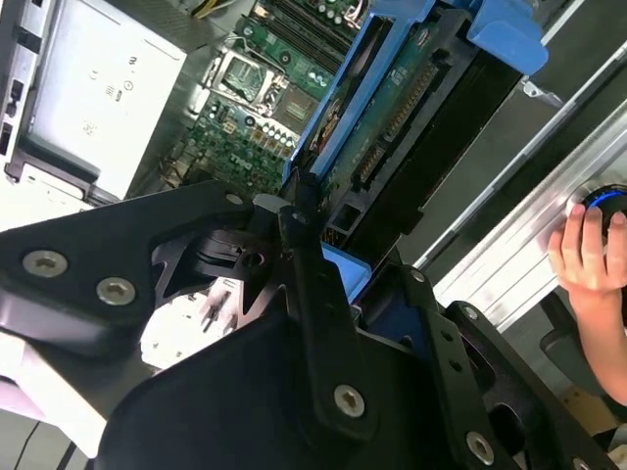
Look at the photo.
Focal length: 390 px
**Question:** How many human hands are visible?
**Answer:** There is one human hand visible.

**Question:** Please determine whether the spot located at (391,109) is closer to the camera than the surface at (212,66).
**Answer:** yes

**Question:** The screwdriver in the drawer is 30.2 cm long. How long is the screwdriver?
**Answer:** 30.2 cm

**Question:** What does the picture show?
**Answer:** A black robot gripper is near a blue and black bracket in an open computer with a green circuit board, while a person's hand rests on a dark round object at the right.

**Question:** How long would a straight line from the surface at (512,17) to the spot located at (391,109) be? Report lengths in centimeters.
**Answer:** approx 3.6 cm

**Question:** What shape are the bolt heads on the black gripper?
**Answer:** Round

